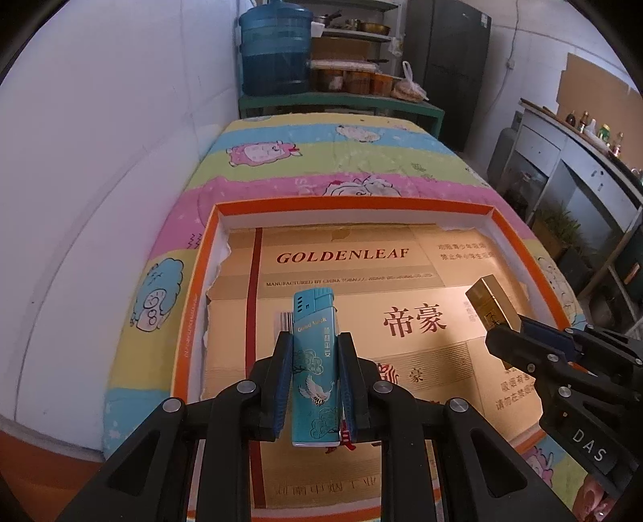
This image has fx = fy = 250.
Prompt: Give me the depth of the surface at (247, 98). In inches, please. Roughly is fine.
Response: 27

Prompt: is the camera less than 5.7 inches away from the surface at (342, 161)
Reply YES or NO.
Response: NO

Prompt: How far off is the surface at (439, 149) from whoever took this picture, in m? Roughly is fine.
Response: 0.43

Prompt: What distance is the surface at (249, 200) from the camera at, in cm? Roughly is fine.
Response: 20

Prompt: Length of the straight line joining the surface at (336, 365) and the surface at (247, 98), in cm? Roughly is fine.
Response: 92

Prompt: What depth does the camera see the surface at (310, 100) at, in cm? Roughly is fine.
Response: 72

